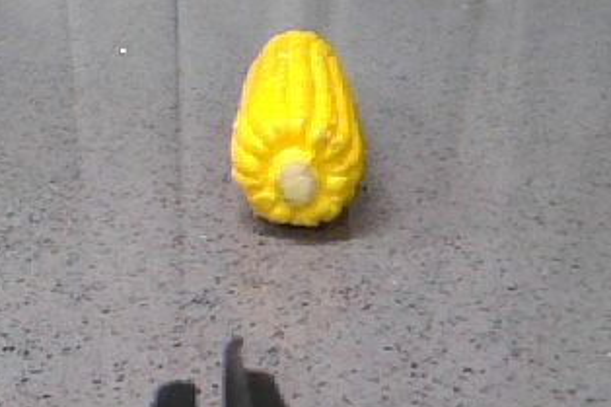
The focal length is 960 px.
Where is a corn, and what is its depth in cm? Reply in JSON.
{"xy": [298, 145], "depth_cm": 33.9}
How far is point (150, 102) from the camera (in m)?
0.498
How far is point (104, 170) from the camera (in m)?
0.415
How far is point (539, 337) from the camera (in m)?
0.296
